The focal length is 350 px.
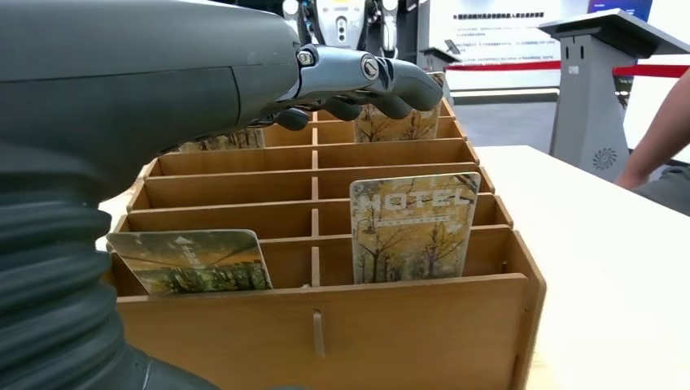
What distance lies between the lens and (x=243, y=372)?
13.9cm

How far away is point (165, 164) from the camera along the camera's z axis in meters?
0.19

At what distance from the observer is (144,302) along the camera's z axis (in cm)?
12.5

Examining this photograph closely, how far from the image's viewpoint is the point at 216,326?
0.13m

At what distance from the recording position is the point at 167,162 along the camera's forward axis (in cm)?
18.8

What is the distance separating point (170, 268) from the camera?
118 mm
